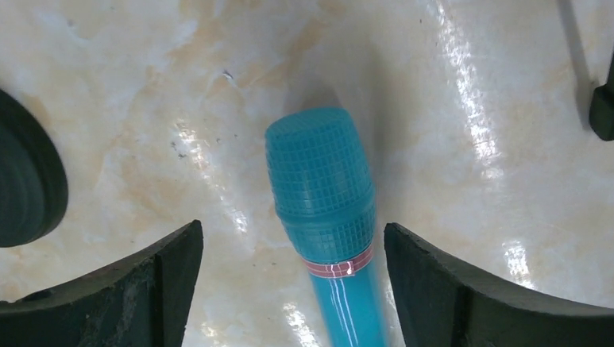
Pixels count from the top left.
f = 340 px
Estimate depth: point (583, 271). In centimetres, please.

About 17.8 cm

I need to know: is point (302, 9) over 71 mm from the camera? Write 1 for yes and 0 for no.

1

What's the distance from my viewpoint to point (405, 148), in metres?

About 0.168 m

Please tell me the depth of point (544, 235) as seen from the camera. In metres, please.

About 0.174 m

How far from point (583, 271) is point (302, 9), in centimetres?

About 19.3 cm

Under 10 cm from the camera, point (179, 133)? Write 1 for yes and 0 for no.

0

